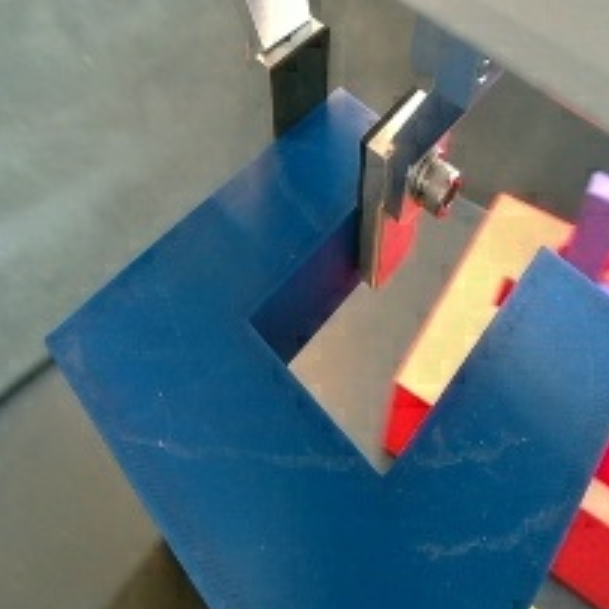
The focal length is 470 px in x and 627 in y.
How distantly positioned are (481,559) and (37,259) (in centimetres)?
35.5

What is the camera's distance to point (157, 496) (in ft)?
0.316

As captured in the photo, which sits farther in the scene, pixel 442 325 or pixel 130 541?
pixel 442 325

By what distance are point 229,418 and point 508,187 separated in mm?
483

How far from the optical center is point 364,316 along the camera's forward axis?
1.328 feet

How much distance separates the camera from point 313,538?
0.092m

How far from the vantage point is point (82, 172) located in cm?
38.4

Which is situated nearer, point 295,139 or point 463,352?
point 295,139

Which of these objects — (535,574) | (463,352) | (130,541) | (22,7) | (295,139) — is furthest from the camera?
(22,7)

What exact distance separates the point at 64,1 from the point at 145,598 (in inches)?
14.63

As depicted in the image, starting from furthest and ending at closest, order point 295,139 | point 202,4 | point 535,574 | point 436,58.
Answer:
point 202,4
point 295,139
point 436,58
point 535,574

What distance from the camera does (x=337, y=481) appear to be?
3.83 inches

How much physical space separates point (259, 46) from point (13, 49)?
13.14 inches

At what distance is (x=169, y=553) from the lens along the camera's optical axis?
0.867 feet

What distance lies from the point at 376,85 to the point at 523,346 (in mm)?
521

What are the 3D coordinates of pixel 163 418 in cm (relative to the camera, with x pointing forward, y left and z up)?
(10.3, 3.1, -1.9)

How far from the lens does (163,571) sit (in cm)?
25.8

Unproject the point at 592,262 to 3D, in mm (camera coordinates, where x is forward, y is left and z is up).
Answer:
(354, -222, 24)

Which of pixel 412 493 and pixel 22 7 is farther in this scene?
pixel 22 7

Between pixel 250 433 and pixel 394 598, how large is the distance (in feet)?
0.126

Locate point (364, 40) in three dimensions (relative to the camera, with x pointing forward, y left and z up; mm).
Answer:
(579, -74, 245)

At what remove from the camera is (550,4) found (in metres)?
0.061

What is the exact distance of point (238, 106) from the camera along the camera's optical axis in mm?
502
